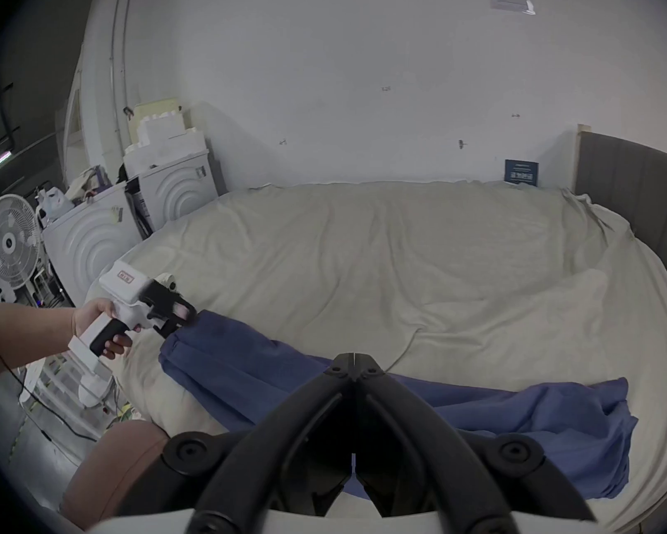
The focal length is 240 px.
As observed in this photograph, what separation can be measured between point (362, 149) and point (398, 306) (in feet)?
3.248

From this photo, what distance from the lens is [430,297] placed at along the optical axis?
364mm

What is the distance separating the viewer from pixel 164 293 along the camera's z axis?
292 mm

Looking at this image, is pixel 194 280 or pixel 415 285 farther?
pixel 194 280

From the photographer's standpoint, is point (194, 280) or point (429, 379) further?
point (194, 280)

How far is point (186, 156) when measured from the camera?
1233 mm

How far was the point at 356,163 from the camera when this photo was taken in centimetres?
114.9

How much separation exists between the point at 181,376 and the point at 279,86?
1.404 m

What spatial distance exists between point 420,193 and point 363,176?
464 mm

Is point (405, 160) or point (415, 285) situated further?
point (405, 160)

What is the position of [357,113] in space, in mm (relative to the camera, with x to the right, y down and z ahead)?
(104, -761, 996)

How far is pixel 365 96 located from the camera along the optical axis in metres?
0.931

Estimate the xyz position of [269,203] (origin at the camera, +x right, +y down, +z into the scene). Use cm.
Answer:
(-28.8, -27.6, 99.1)

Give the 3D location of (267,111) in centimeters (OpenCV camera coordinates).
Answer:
(-42.0, -91.5, 117.1)

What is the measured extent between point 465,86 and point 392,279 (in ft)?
3.243

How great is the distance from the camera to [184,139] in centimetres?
122.4

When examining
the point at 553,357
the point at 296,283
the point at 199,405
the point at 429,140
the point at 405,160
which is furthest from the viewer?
the point at 405,160

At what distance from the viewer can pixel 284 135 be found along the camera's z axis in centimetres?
121.9

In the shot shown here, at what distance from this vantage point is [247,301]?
44.3 centimetres

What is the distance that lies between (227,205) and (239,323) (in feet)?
3.156

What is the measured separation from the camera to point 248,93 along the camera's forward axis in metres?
1.139

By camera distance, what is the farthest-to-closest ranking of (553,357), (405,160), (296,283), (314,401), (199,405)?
(405,160)
(296,283)
(199,405)
(553,357)
(314,401)

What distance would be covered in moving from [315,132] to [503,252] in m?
1.115
